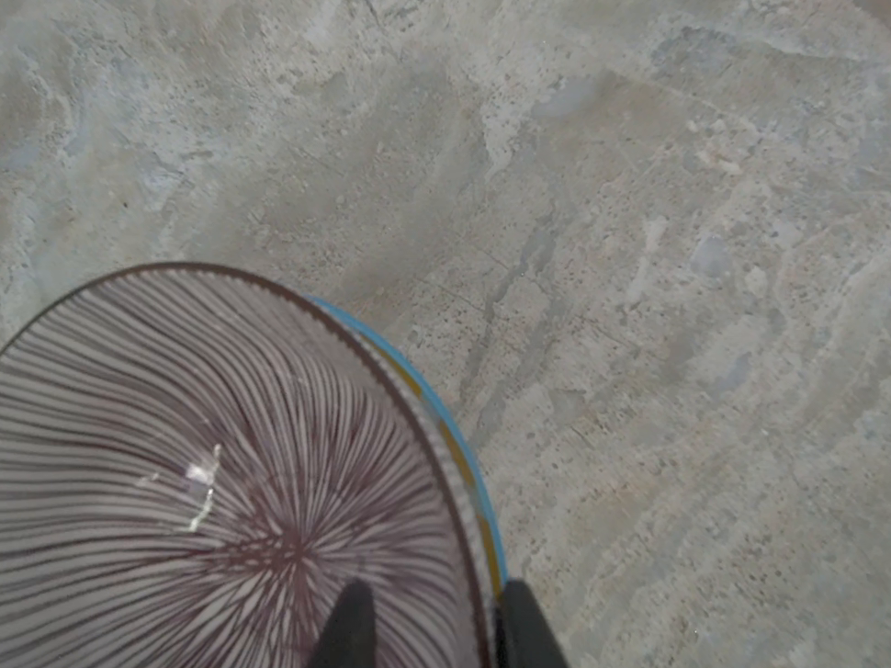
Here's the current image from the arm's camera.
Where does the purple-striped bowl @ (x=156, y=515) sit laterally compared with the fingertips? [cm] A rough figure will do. left 5 centimetres
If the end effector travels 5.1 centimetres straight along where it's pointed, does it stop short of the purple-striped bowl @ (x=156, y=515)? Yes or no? no
